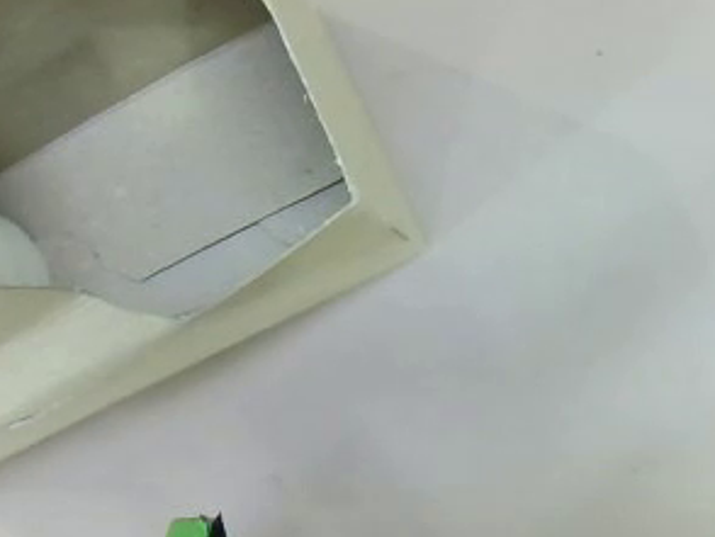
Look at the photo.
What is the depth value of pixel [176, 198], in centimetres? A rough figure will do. about 25 cm
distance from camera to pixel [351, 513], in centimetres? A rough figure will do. about 23 cm
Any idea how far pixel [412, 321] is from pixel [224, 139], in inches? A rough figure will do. about 3 in
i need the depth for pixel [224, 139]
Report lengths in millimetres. about 253 mm
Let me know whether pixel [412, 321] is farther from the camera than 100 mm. yes
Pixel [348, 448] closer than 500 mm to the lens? yes
